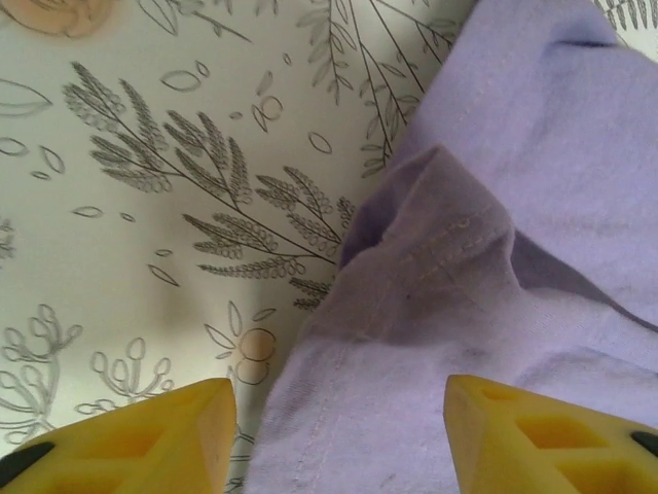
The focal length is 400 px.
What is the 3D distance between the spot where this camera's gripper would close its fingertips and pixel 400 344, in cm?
2.2

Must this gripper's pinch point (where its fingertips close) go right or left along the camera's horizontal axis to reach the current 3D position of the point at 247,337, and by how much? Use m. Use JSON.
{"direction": "left", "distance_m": 0.027}

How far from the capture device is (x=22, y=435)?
10.2 cm

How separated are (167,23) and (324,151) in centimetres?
5.1

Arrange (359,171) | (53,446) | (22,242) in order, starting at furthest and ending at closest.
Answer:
(359,171)
(22,242)
(53,446)

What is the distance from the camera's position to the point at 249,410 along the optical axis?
120 millimetres

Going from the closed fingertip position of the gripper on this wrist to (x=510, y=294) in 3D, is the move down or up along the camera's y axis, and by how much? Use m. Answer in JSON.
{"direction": "up", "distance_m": 0.023}

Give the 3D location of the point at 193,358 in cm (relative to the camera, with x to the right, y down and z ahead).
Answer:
(-3.9, 3.1, 11.2)

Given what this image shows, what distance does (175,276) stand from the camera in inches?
4.25

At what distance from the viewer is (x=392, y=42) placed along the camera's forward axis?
118mm

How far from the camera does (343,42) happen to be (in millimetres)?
113

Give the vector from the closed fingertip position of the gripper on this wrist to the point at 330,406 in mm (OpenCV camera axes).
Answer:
(-2, 9, 16)

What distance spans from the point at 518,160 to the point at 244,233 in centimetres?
9.0

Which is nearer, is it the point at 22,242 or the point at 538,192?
the point at 22,242

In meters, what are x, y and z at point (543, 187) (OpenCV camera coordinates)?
(0.070, -0.020, 0.133)

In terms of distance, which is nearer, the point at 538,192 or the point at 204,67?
the point at 204,67

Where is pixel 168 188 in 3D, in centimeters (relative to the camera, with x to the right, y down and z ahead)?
(-4.3, -1.5, 10.4)

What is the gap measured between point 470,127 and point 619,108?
5.9 centimetres

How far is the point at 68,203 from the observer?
0.320 feet

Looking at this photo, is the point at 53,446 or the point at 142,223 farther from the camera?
the point at 142,223

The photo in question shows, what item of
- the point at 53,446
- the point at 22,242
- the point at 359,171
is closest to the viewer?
the point at 53,446

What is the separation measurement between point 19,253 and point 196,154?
0.049 metres

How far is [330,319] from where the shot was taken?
9.9cm

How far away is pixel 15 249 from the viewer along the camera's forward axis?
0.096 m

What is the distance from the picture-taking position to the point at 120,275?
104mm

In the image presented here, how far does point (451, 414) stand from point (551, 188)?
88mm
